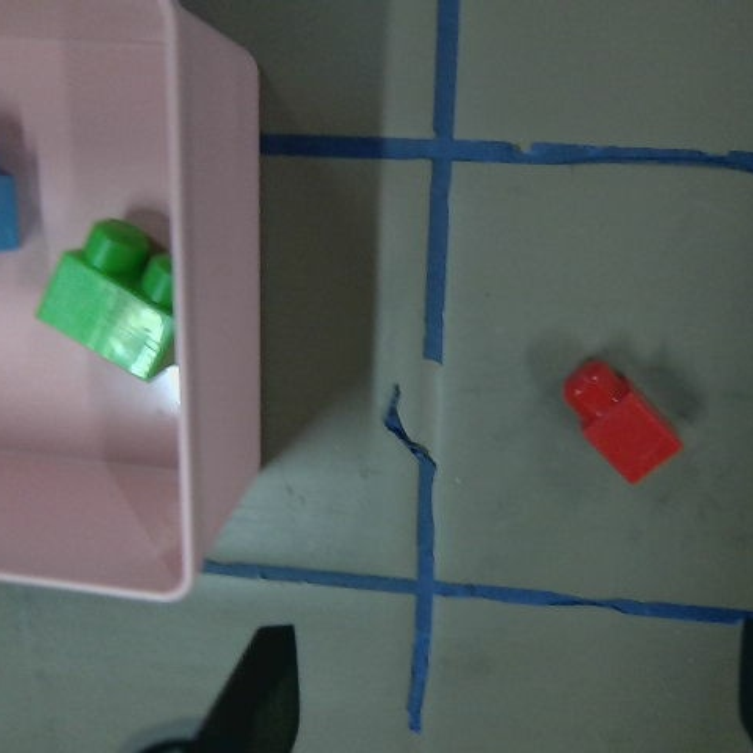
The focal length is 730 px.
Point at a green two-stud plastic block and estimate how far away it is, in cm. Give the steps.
Pixel: (107, 298)
Edges: (92, 350), (150, 253)
Size in the image = sqrt((150 - 92)^2 + (350 - 253)^2) = 113 px
True size: about 5.4 cm
Depth = focal length * true size / size in the image = 730 * 5.4 / 113 = 34.9 cm
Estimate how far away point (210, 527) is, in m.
0.319
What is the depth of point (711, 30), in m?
0.311
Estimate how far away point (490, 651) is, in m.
0.417
